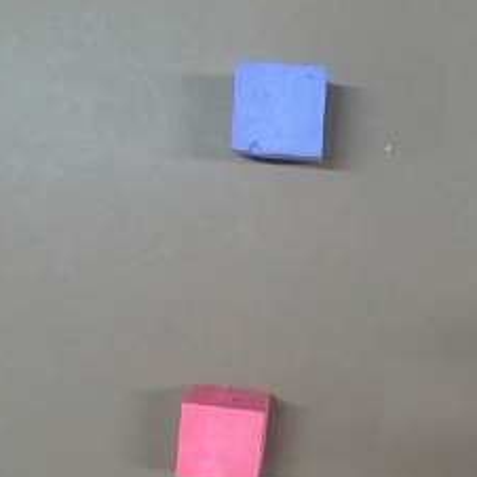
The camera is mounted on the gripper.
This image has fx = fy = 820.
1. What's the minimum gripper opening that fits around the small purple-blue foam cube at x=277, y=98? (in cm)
5.9cm
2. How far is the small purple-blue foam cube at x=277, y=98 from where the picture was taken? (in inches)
21.5in
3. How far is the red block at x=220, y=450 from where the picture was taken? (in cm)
59.2cm
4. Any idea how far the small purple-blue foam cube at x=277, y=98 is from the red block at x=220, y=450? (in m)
0.249m
